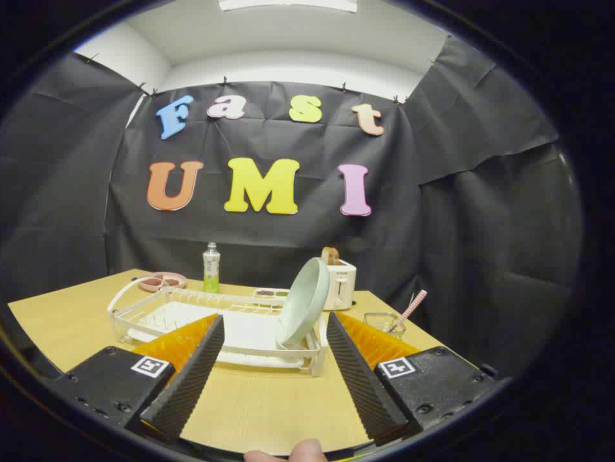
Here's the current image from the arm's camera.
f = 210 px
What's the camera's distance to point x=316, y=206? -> 97.3 centimeters
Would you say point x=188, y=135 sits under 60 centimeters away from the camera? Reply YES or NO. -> NO
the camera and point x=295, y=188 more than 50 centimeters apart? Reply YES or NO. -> YES
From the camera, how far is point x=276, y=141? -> 95.4 centimeters
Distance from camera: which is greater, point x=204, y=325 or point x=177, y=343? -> point x=204, y=325
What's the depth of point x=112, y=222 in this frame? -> 75.1 centimeters
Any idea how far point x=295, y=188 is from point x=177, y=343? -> 92.7 centimeters
